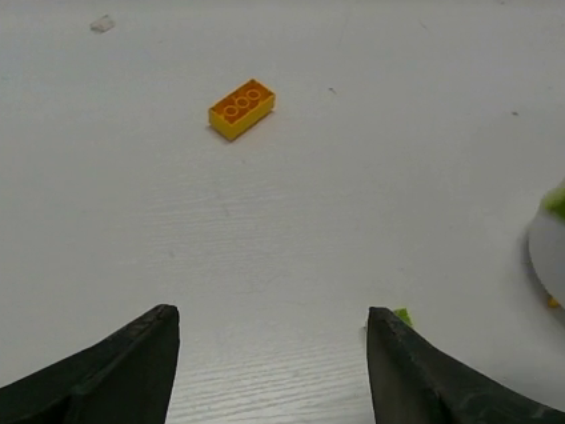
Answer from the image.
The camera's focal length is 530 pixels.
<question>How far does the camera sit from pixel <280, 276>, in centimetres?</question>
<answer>44.5 centimetres</answer>
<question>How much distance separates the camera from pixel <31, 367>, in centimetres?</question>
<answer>38.3 centimetres</answer>
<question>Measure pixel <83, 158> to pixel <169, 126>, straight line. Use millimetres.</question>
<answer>89 millimetres</answer>
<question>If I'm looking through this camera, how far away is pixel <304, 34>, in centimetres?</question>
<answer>63.0 centimetres</answer>
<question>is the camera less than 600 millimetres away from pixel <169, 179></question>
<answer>yes</answer>
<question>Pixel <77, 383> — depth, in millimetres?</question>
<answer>87 millimetres</answer>
